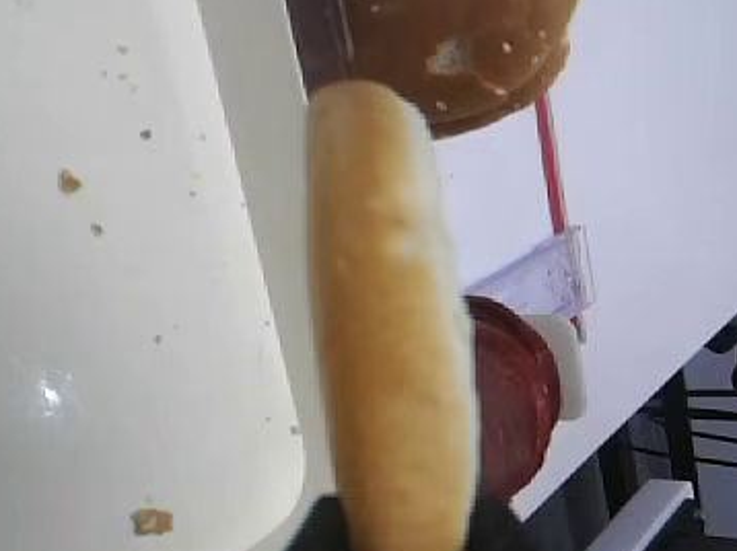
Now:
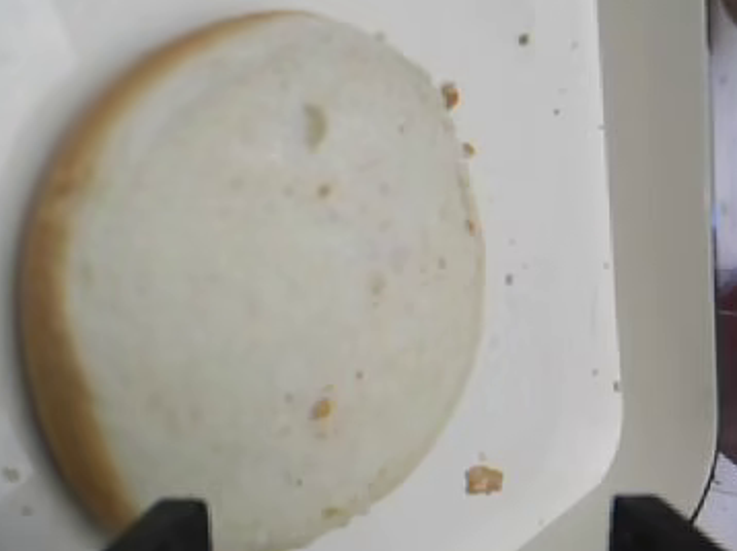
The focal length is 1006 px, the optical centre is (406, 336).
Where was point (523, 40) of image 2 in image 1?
[146, 135]
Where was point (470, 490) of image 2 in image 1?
[138, 532]
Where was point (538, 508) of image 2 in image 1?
[220, 545]
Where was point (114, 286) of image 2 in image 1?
out of view
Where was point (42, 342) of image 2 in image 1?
out of view
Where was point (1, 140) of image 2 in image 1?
out of view
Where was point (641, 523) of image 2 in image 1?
on the gripper
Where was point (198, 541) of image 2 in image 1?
on the gripper
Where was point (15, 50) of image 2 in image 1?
out of view
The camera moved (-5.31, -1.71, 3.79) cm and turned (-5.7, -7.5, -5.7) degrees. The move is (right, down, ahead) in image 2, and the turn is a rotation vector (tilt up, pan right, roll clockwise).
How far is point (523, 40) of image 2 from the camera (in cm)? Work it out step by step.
In image 1: (146, 135)
Lens distortion: small
Without the rotation = (146, 135) rotated by (5.7, 7.5, 5.7) degrees = (304, 16)
Disparity in x = 304 - 523 = -219 px
Pixels from centre = 304 - 406 = -102 px
Depth = (focal length * move right - pixels from centre * move ahead) / disparity = (1006 * (-5.31) - (-102) * 3.79) / (-219) = (-5341.86 - (-386.58)) / (-219) = -4955.28 / (-219) = 22.6 cm
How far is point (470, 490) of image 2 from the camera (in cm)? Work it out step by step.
In image 1: (138, 532)
Lens distortion: small
Without the rotation = (138, 532) rotated by (5.7, 7.5, 5.7) degrees = (265, 406)
Disparity in x = 265 - 470 = -205 px
Pixels from centre = 265 - 406 = -141 px
Depth = (focal length * move right - pixels from centre * move ahead) / disparity = (1006 * (-5.31) - (-141) * 3.79) / (-205) = (-5341.86 - (-534.39)) / (-205) = -4807.47 / (-205) = 23.5 cm
